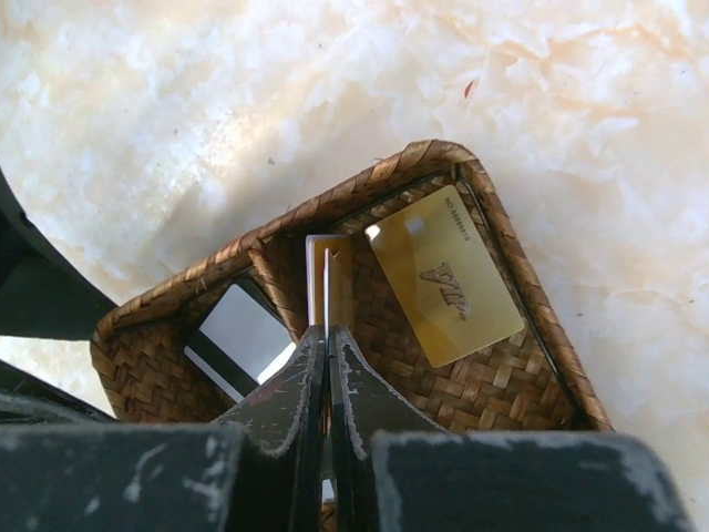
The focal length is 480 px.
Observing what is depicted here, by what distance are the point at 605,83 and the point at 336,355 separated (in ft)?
0.707

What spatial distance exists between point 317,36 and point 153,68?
10.3 centimetres

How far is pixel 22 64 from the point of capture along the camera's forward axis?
0.301 m

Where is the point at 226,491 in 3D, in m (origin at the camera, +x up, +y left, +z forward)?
(-0.016, 0.009, 0.033)

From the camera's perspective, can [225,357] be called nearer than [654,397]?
No

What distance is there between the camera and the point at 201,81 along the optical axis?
0.281m

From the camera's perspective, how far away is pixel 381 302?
0.268m

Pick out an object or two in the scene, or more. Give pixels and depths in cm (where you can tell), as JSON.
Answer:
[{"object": "gold card", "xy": [445, 275], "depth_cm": 25.8}, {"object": "striped card", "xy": [243, 336], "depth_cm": 28.2}, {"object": "thin card", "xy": [326, 277]}]

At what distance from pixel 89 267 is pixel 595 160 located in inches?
11.90

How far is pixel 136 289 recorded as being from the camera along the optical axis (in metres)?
0.294

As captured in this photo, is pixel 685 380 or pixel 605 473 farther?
pixel 685 380

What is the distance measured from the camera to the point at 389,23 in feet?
0.856

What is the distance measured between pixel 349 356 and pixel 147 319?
0.593 ft

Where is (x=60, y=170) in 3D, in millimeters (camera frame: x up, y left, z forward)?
(61, 189, 300)

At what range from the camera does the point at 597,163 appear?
24.7 centimetres

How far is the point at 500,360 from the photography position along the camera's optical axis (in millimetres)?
258

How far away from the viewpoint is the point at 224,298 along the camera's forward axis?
28.3 cm

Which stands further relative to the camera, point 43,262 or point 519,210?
point 519,210
